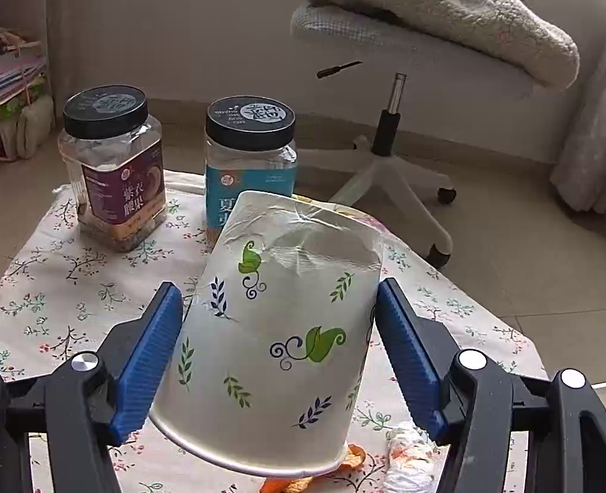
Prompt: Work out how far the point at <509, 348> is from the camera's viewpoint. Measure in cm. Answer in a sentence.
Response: Its depth is about 37.7 cm.

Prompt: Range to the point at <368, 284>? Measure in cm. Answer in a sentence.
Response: It's roughly 11.5 cm from the lens.

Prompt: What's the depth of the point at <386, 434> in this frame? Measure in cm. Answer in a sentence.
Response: It's about 29.0 cm away.

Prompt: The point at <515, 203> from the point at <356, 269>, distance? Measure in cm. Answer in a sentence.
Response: They're about 134.1 cm apart.

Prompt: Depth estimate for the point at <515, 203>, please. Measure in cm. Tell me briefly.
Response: 119.9 cm or so.

